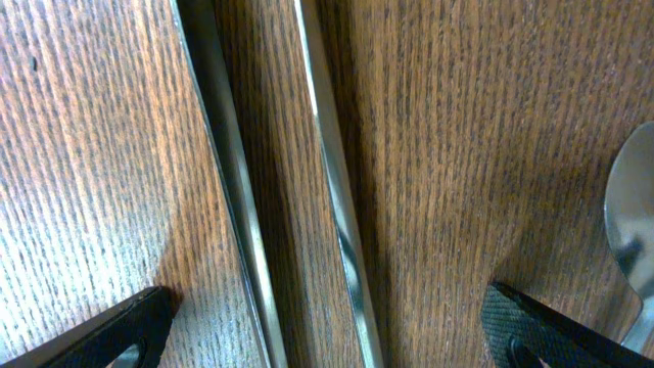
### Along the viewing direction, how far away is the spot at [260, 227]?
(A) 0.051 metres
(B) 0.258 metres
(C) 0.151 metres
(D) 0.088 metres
D

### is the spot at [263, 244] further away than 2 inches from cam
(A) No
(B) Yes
B

